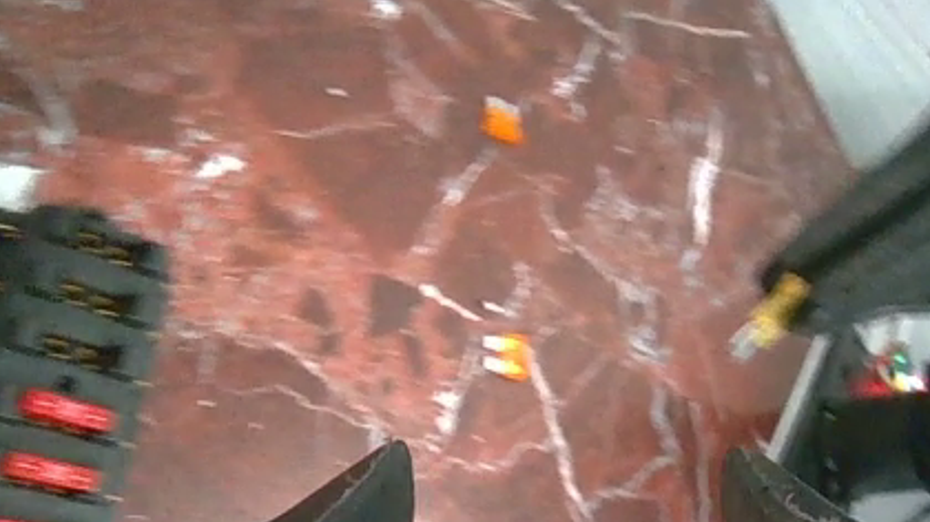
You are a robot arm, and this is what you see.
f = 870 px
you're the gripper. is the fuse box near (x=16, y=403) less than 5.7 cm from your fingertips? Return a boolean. false
